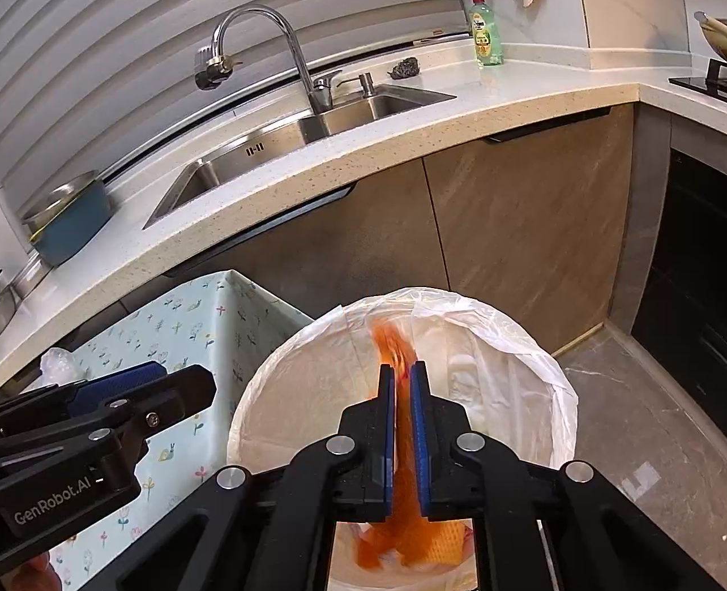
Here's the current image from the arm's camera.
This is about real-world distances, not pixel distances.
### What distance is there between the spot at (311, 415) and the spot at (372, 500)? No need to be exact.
About 28 centimeters.

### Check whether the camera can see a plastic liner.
Yes.

